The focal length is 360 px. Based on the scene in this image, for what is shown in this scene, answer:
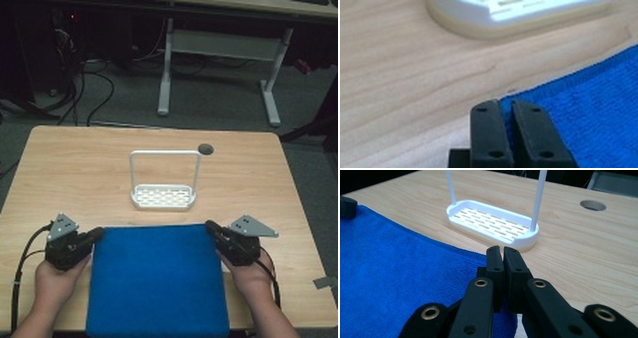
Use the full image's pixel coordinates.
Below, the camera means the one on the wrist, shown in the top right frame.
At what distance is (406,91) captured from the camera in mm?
189

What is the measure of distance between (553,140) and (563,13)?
19.8cm

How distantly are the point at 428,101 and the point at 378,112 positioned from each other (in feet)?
0.09

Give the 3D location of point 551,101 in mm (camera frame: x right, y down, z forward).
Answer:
(25, 7, 148)

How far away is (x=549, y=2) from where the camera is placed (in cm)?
25.9

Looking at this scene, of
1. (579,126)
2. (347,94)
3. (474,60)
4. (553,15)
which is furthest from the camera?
(553,15)

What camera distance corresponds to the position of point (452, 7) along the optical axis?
22.4 cm

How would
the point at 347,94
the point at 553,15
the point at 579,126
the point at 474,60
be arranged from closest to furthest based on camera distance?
the point at 579,126 < the point at 347,94 < the point at 474,60 < the point at 553,15

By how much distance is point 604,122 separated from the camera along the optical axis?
159 mm

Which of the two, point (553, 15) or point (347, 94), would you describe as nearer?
point (347, 94)

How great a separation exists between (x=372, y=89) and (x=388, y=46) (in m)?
0.04

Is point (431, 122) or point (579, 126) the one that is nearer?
point (579, 126)

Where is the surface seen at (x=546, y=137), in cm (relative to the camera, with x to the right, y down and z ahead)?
(1.4, 1.3, 8.5)

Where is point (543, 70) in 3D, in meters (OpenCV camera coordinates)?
(0.034, -0.008, 0.230)

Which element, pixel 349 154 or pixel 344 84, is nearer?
pixel 349 154

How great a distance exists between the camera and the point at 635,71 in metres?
0.18

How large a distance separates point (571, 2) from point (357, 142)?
0.18m

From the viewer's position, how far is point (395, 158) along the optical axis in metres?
0.16

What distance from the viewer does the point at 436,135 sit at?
6.83 inches

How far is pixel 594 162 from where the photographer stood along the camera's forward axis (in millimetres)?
147

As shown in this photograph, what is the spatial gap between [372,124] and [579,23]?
0.18 meters

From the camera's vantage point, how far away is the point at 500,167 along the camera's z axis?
76 mm

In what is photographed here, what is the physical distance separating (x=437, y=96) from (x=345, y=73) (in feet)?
0.17
